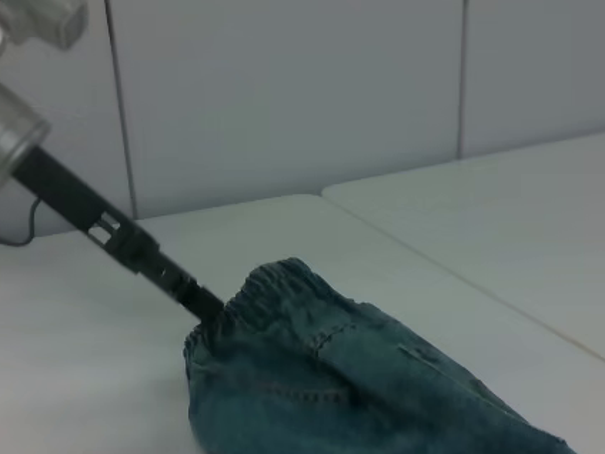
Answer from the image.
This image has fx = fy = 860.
Q: Compare the depth of the surface at (468, 102) and the surface at (538, 346); which is closer to the camera?
A: The surface at (538, 346).
Q: Out of the surface at (592, 410) and the surface at (393, 250), which is closer in?
A: The surface at (592, 410).
Q: Report the point-to-point distance between the surface at (393, 250) and the surface at (587, 313). (Unit: millimetres)
A: 178 millimetres.
Q: Can you tell how far the surface at (554, 224) is from the camera? (Unit: millimetres)
A: 755 millimetres.
Q: For this image, is the camera closer to the surface at (587, 313) or not, when compared with the surface at (481, 439)? Return a boolean.
A: False
Q: Roughly how far is the surface at (554, 224) from the surface at (592, 410) in the actual scene? (Unit: millimetres)
A: 296 millimetres.
Q: Straight-line distance, the surface at (538, 346) to the surface at (481, 439)? (Unit: millimetres)
A: 173 millimetres.
